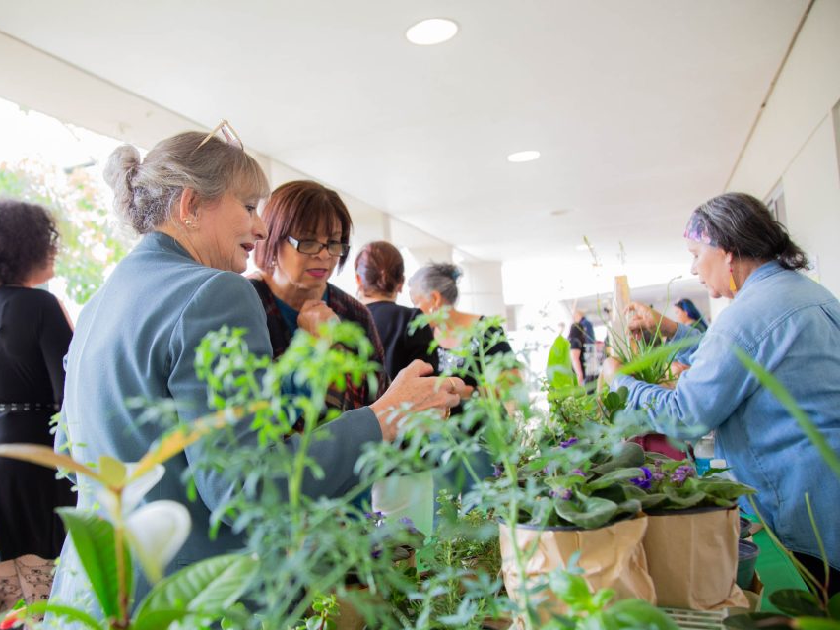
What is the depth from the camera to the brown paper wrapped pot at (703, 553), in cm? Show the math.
Edge pixels: (645, 558), (738, 558)
Physical size parallel to the image plane: about 11.2 cm
Apparent size = 738 - 645 = 93 px
Focal length: about 670 px
Distance = focal length * physical size / apparent size = 670 * 11.2 / 93 = 80.7 cm
